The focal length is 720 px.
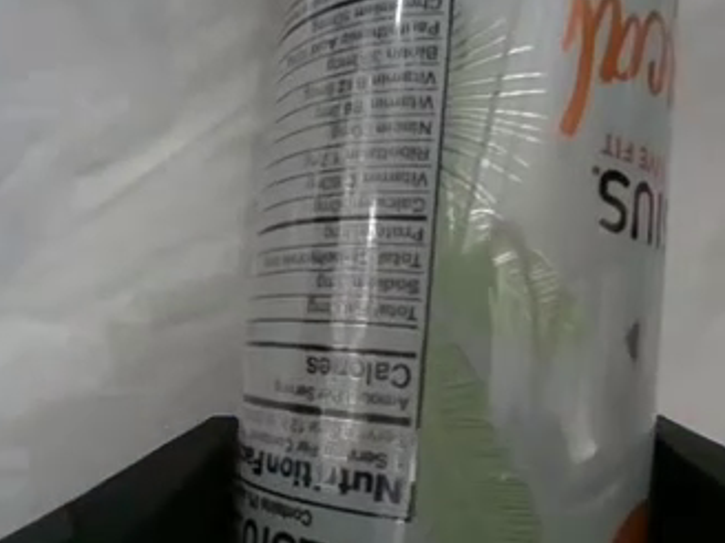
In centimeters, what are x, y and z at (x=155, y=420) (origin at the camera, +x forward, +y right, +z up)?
(12.2, -3.6, -2.6)

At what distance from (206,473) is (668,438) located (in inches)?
2.36

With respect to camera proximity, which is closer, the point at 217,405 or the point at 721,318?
the point at 217,405

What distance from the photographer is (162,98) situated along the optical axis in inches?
5.02

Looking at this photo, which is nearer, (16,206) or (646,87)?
(646,87)

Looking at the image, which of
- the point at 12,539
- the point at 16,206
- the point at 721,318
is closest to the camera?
the point at 12,539

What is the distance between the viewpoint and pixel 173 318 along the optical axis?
0.407 feet

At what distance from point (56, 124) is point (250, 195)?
35 millimetres

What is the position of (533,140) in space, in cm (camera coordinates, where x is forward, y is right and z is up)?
(7.4, 1.7, 1.3)

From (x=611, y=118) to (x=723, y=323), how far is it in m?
0.090

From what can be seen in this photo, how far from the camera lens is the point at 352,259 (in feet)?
0.248

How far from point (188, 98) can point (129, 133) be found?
0.012 metres

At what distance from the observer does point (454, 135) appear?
7.4cm

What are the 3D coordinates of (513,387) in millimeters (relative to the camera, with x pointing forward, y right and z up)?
(71, 15, -12)

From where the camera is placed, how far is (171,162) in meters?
0.127

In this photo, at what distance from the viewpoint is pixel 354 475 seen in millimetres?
72

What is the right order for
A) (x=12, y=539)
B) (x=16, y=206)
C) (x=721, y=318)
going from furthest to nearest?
(x=721, y=318) → (x=16, y=206) → (x=12, y=539)

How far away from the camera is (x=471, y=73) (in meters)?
0.075

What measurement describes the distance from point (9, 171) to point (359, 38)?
0.242 ft

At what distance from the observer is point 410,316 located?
73 millimetres

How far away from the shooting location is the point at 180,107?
0.128 metres
